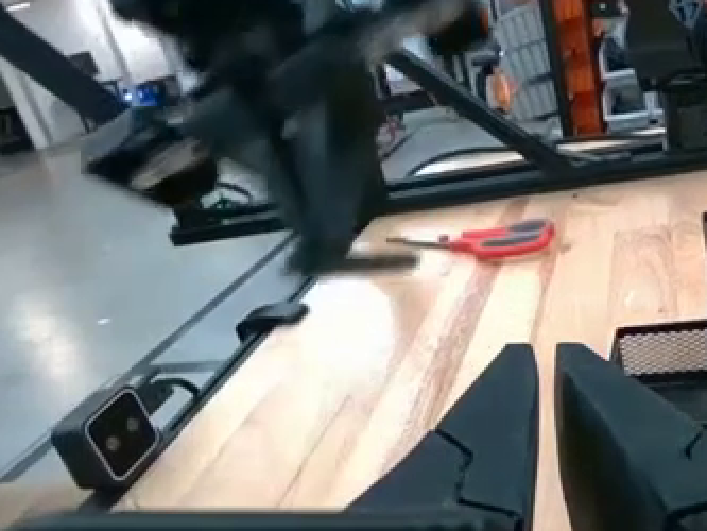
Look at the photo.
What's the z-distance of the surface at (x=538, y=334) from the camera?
I'd say 0.452 m.
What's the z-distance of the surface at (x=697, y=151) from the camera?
I'd say 0.637 m.
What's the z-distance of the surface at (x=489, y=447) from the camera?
I'd say 0.069 m.
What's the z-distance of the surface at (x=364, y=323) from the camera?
I'd say 0.547 m.
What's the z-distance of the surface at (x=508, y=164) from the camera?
I'd say 0.746 m.
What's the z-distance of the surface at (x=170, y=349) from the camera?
I'd say 2.648 m.
